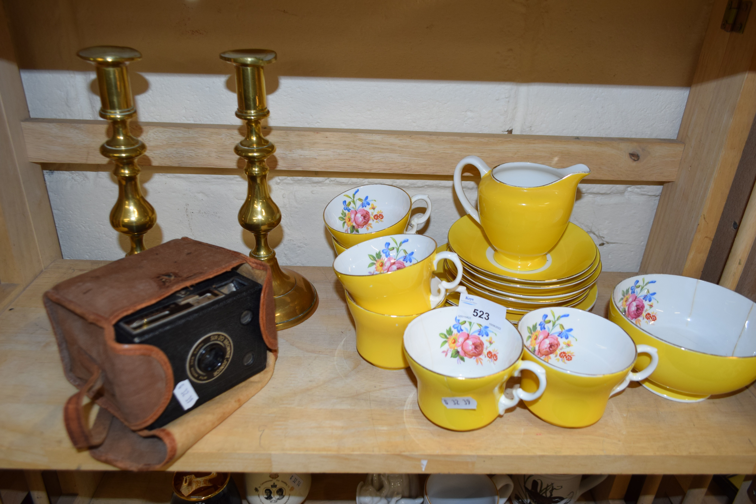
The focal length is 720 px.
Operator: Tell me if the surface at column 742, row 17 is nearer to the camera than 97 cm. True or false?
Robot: True.
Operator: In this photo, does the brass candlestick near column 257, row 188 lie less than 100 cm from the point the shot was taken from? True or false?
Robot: True.
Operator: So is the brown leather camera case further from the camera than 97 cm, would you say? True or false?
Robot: False.
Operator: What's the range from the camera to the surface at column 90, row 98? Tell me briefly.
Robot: 74.5 cm, roughly.
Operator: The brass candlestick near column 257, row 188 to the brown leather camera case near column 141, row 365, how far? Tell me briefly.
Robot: 21.3 cm
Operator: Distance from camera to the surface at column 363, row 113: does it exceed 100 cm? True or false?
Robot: False.
